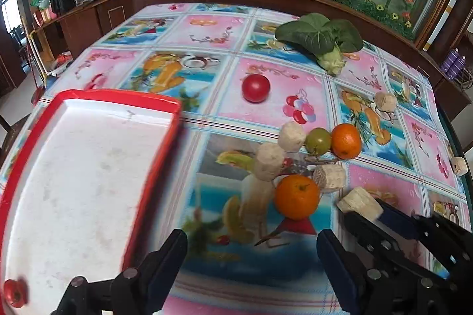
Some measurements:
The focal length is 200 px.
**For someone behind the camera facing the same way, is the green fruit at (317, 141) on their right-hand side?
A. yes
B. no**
A

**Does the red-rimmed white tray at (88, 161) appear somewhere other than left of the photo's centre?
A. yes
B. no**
B

